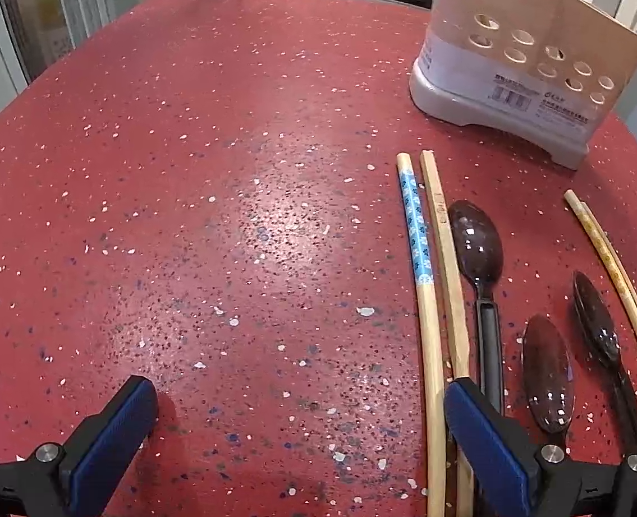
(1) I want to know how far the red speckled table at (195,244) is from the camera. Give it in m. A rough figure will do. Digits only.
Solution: 0.14
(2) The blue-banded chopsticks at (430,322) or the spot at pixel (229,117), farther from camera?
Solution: spot at pixel (229,117)
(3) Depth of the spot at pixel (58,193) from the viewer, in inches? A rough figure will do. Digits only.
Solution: 6
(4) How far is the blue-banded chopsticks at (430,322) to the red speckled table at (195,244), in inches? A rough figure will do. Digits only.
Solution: 4
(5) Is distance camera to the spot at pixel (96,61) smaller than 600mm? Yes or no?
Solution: Yes.
